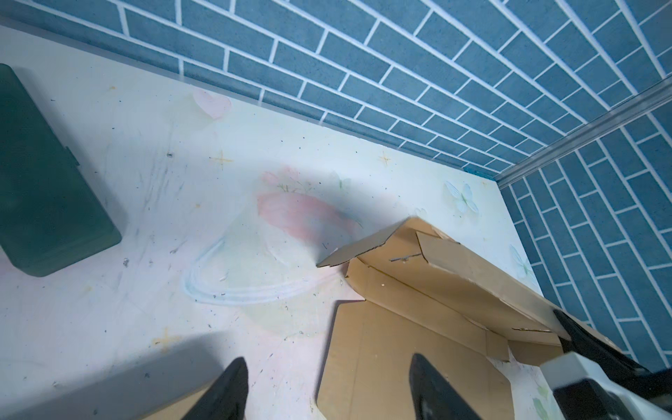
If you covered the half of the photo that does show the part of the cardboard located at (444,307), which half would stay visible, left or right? left
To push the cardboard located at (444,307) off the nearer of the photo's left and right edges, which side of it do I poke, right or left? left
